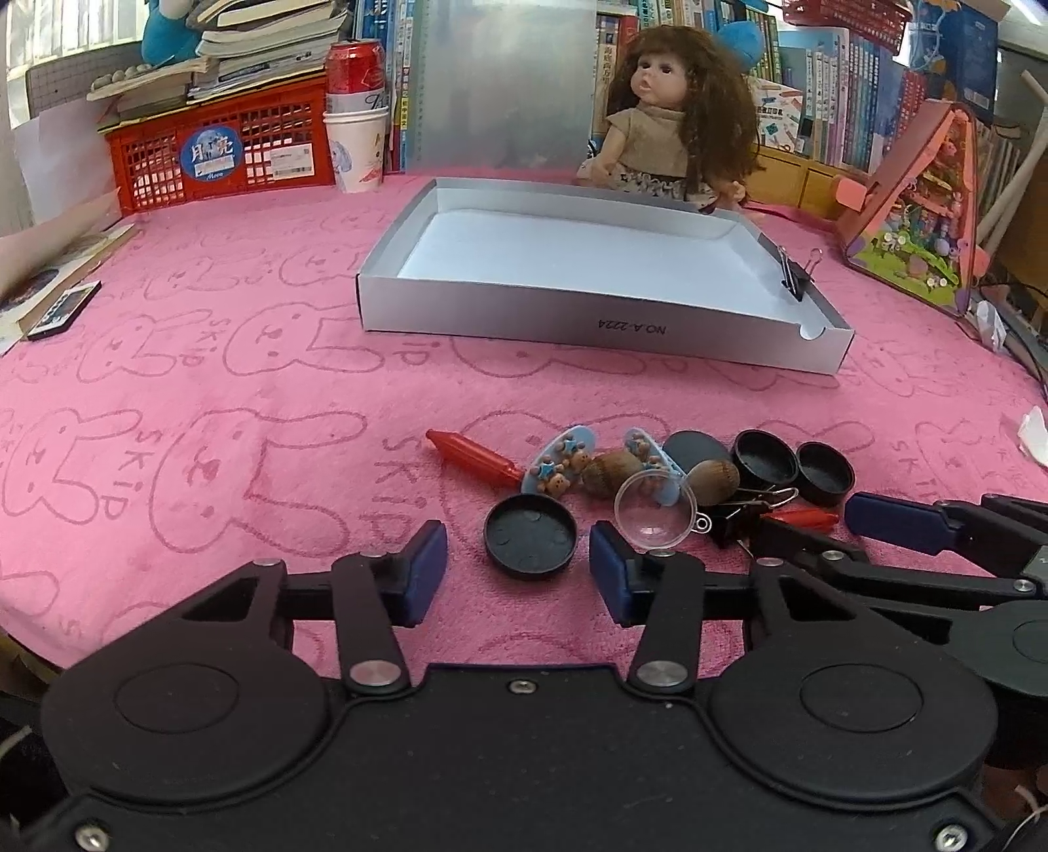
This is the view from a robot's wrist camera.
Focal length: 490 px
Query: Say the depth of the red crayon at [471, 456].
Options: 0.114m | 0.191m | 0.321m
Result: 0.191m
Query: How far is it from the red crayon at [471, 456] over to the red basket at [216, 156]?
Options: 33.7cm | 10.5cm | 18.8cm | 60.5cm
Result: 60.5cm
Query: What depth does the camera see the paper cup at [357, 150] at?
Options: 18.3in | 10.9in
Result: 18.3in
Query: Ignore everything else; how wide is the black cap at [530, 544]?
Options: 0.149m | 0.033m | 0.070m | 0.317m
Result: 0.033m
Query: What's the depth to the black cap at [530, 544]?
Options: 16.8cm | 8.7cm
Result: 16.8cm
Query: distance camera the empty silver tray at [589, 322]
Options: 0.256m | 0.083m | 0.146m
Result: 0.256m
